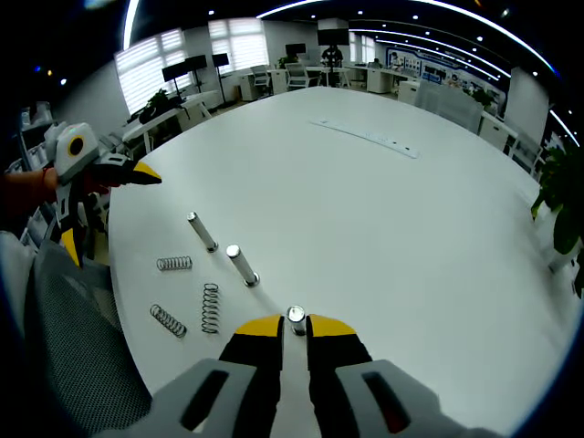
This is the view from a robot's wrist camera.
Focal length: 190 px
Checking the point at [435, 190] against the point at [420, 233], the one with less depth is the point at [420, 233].
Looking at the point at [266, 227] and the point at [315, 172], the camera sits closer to the point at [266, 227].
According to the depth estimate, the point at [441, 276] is 7 inches from the camera.
